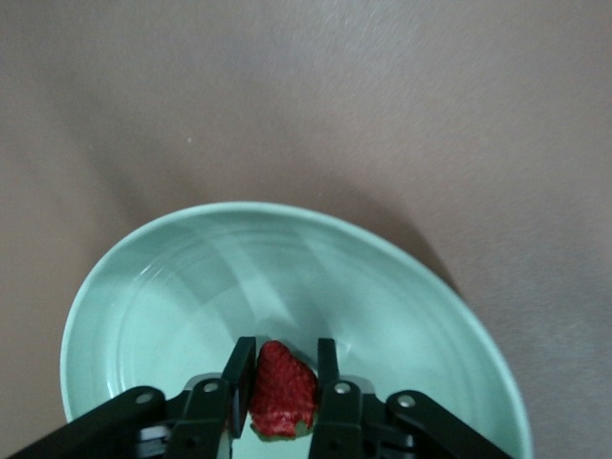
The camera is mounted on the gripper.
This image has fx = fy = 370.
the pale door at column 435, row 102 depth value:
can't see any pale door
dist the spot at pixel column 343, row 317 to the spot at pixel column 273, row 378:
1.4 in
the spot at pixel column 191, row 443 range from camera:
3.4 in
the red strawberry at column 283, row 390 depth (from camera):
5.5 in
